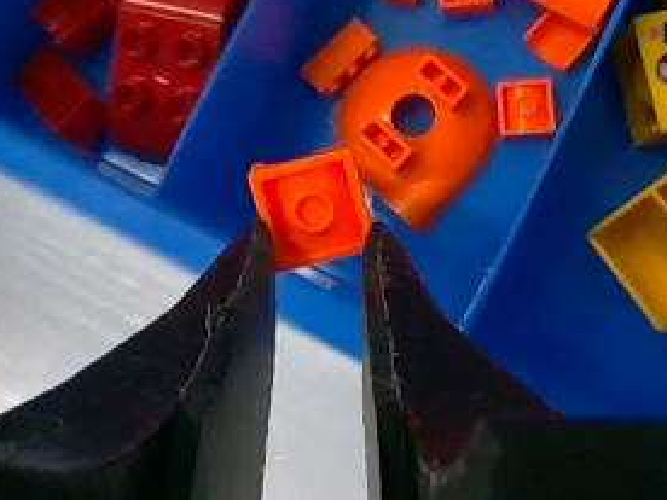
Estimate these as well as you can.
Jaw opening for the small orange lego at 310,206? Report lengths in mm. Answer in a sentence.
To grasp the small orange lego at 310,206, the gripper must open about 16 mm.
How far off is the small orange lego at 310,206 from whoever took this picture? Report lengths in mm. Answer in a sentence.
From the viewpoint of this photo, the small orange lego at 310,206 is 146 mm away.
